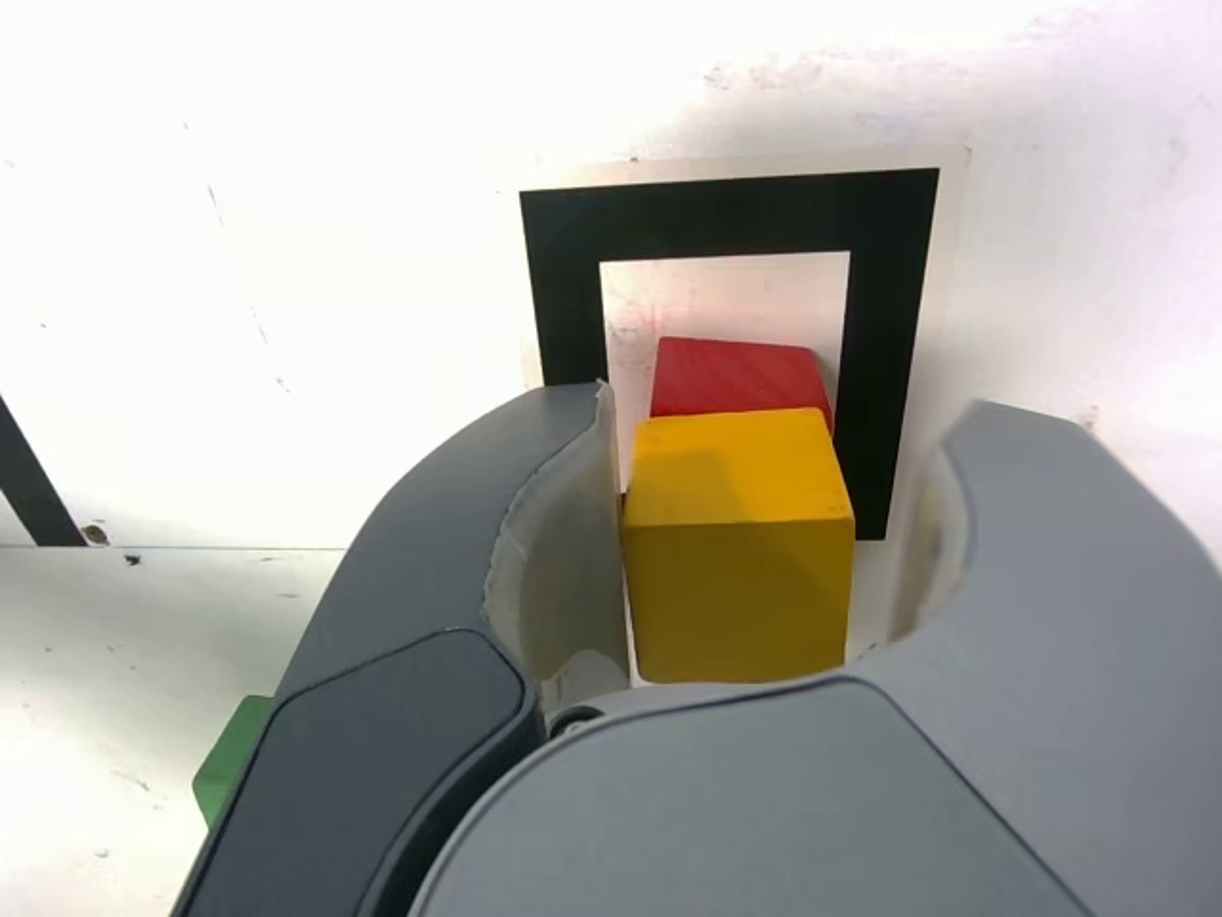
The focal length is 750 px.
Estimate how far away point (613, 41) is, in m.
0.16
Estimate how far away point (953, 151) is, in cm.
16.6
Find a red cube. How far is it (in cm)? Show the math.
Location: (707, 377)
Edges: (655, 375), (823, 388)
Apparent size = sqrt((823 - 655)^2 + (388 - 375)^2) = 169 px
Actual size: about 4.0 cm
Depth = focal length * actual size / apparent size = 750 * 4.0 / 169 = 17.8 cm
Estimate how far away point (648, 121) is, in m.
0.17
